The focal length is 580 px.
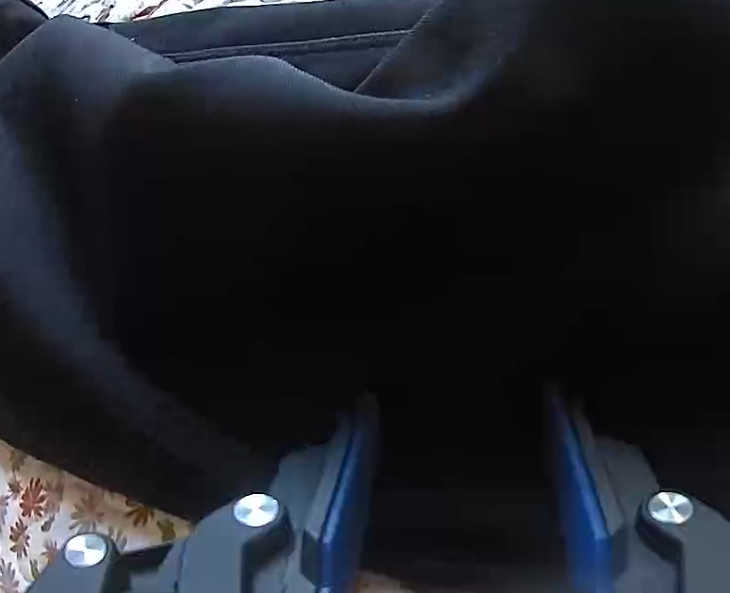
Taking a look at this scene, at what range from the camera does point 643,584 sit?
6.2cm

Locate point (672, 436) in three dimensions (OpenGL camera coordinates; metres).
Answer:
(0.055, -0.027, -0.093)

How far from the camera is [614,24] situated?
0.084 m

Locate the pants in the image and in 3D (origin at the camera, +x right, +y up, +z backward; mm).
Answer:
(649, 191), at (48, 18, -89)

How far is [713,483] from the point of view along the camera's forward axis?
86mm

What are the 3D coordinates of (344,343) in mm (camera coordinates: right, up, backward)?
(-4, -9, -115)

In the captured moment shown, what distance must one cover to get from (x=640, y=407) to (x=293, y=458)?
63mm

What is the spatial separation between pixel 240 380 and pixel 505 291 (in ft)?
0.200

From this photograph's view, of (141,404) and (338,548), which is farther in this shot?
(141,404)

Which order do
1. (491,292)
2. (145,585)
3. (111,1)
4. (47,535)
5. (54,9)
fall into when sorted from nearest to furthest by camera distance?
(145,585) → (491,292) → (47,535) → (111,1) → (54,9)

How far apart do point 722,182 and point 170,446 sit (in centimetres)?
13.0

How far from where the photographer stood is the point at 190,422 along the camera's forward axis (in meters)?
0.131

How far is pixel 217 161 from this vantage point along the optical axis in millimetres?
107

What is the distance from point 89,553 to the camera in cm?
7.1

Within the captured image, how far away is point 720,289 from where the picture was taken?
8.6 cm

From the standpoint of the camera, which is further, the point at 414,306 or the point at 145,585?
the point at 414,306

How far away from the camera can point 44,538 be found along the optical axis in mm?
154
